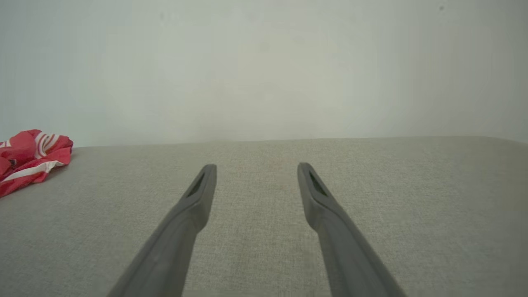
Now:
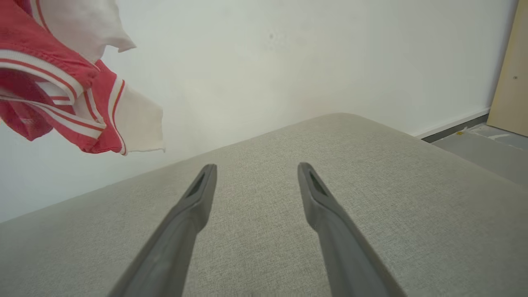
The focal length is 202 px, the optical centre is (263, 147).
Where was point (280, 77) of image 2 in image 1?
[431, 67]
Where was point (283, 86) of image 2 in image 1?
[429, 80]
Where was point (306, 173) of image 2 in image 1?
on the gripper
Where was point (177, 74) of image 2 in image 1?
[299, 33]
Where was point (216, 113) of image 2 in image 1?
[327, 93]
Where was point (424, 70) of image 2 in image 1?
out of view
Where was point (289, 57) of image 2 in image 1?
[456, 41]
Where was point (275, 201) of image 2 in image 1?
[477, 279]
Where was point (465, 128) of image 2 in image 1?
out of view
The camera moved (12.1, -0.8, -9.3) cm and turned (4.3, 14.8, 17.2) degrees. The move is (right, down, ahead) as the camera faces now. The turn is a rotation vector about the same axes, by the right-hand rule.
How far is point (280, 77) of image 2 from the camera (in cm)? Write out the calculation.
Same point in image 1: (431, 67)
Lens distortion: too large to triangulate
Estimated depth ≈ 57.0 cm
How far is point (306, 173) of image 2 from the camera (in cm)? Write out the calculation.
Same point in image 1: it moves with the camera, so can't triangulate
Estimated depth ≈ 9.8 cm
